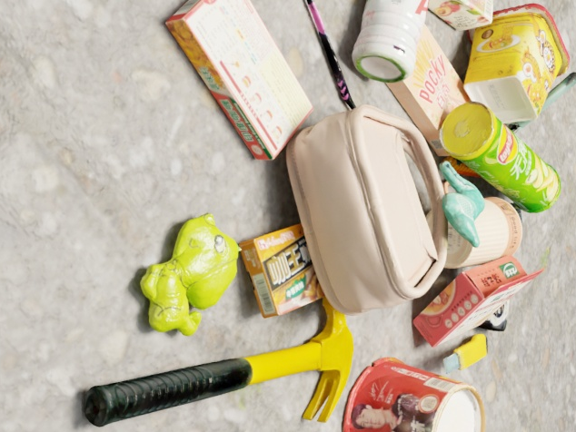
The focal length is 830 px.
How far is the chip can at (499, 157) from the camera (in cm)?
104.4
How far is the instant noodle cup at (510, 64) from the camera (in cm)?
104.7
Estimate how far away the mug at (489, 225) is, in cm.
102.5
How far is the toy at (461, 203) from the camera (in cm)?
93.8
